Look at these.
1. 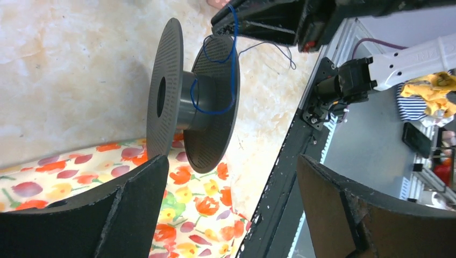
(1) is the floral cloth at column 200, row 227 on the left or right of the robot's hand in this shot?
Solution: left
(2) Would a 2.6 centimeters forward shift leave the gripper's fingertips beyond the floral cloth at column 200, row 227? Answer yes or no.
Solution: no
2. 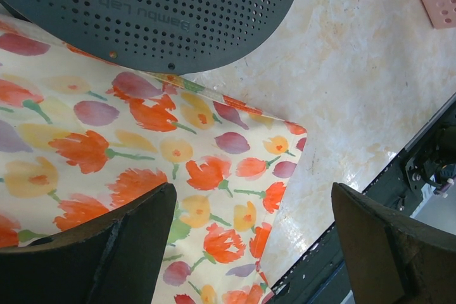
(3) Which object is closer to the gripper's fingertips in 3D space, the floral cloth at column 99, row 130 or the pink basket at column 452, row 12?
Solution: the floral cloth
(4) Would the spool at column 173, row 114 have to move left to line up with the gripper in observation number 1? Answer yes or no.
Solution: no
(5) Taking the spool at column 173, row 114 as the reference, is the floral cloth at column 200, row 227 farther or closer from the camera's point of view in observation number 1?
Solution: farther
